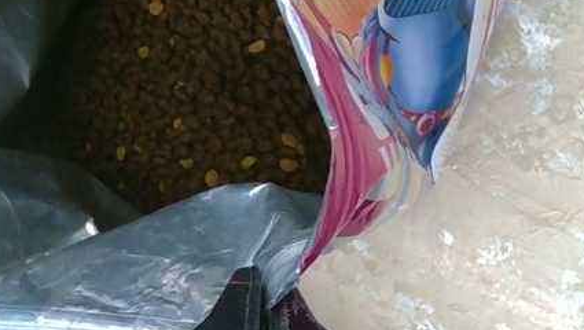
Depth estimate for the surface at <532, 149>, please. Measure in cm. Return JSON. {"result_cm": 36.7}
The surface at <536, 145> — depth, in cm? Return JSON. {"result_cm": 36.5}
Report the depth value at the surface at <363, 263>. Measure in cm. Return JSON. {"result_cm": 41.9}
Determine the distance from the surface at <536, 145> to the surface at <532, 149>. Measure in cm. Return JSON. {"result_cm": 0.3}
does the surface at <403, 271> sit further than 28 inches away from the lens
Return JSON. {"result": false}
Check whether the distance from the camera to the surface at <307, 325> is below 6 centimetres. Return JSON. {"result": false}
